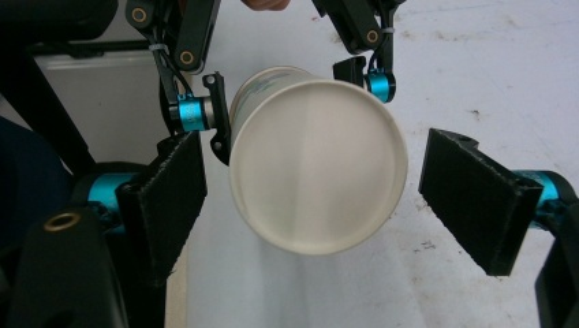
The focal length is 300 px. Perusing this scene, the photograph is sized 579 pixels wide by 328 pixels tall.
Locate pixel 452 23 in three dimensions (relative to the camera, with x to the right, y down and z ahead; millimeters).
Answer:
(195, -167, 353)

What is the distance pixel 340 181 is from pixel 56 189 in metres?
0.287

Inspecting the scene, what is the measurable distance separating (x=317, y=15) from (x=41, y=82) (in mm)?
362

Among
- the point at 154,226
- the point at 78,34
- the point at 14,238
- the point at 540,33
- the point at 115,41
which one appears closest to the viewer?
the point at 154,226

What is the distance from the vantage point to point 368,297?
18.4 centimetres

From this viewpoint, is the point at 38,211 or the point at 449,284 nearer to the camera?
the point at 449,284

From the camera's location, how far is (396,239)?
0.204 m

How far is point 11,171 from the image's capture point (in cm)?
25.5

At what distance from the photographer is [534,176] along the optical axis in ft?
0.255

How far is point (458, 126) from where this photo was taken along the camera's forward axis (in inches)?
10.30

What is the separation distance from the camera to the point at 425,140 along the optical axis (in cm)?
25.3

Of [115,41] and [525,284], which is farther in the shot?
[115,41]

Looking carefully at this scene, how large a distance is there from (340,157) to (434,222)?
0.152 meters

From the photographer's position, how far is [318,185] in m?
0.099

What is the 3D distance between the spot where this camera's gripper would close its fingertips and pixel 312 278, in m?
0.103

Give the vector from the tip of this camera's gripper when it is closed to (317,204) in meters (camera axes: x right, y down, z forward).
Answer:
(0.001, 0.007, -0.012)

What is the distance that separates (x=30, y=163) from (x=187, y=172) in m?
0.270

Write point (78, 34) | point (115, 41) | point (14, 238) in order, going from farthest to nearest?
point (115, 41), point (78, 34), point (14, 238)

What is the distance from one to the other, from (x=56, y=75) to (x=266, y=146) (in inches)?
60.53

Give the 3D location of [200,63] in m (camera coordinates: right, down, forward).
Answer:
(-0.036, -0.040, 0.119)

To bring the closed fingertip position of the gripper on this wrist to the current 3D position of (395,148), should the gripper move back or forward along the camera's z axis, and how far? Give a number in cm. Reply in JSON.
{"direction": "back", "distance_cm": 2.1}

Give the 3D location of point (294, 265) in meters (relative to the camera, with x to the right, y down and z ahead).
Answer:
(0.003, 0.067, 0.195)

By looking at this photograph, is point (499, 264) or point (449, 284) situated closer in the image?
point (499, 264)

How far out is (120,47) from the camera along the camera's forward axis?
131.5 cm

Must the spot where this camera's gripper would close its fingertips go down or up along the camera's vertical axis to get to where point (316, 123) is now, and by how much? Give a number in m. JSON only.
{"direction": "up", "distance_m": 0.019}

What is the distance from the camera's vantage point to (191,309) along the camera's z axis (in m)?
0.180

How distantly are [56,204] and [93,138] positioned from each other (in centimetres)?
93.0
